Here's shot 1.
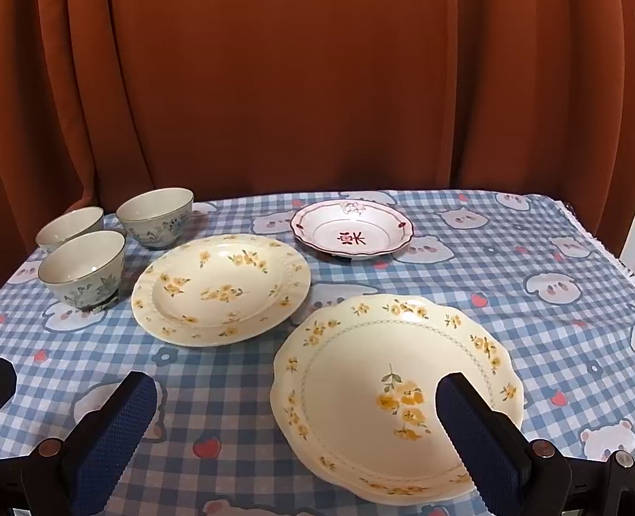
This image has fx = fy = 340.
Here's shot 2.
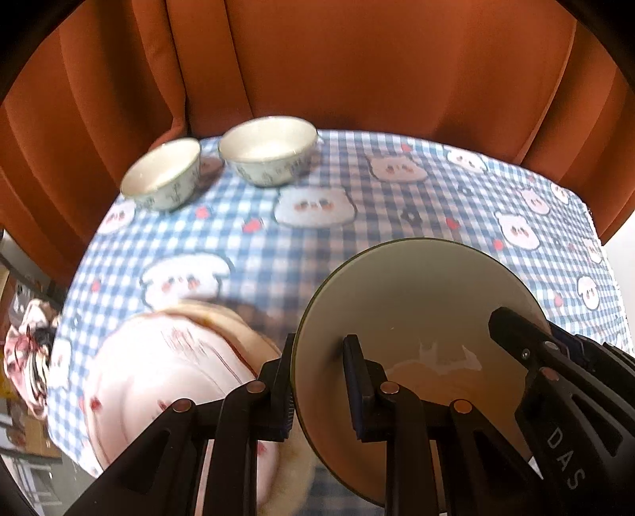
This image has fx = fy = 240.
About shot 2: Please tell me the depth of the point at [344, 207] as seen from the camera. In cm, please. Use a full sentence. The estimated depth of the point at [344, 207] from the camera is 29.9 cm.
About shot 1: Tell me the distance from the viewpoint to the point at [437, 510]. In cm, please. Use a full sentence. The point at [437, 510] sits 18.4 cm from the camera.
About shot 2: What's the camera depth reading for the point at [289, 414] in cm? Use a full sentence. Measured from the camera, the point at [289, 414] is 7.2 cm away.
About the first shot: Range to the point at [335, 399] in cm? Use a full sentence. The photo places the point at [335, 399] at a depth of 26.6 cm.
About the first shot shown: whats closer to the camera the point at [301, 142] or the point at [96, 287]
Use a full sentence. Comparing the point at [301, 142] with the point at [96, 287], the nearer to the camera is the point at [96, 287].
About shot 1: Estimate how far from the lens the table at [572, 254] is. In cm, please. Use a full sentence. The depth of the table at [572, 254] is 49.3 cm.
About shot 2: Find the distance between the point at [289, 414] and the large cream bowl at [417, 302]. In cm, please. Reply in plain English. Straight-line distance, the point at [289, 414] to the large cream bowl at [417, 302]: 9.8 cm.
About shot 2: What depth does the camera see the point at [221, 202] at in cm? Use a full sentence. The point at [221, 202] has a depth from the camera of 30.3 cm.
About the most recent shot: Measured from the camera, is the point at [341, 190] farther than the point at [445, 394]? Yes.
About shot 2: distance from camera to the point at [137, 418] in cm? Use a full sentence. The camera sees the point at [137, 418] at a depth of 14.0 cm.
